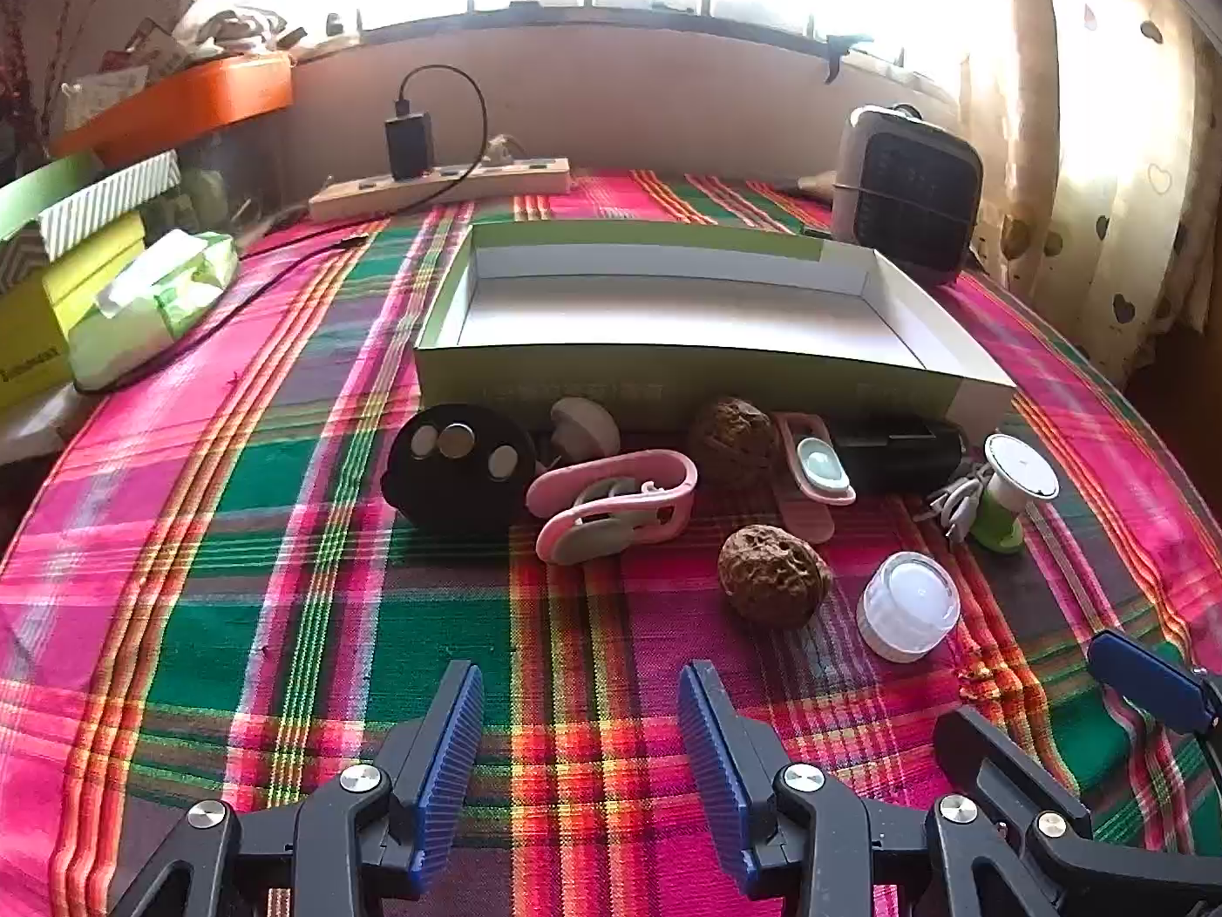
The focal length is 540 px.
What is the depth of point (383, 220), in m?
0.399
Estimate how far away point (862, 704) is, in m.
0.121
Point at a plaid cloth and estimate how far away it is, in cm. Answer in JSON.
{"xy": [213, 608], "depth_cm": 13.8}
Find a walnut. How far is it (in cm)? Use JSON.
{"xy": [775, 577], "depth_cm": 12.1}
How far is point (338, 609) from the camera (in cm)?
14.0
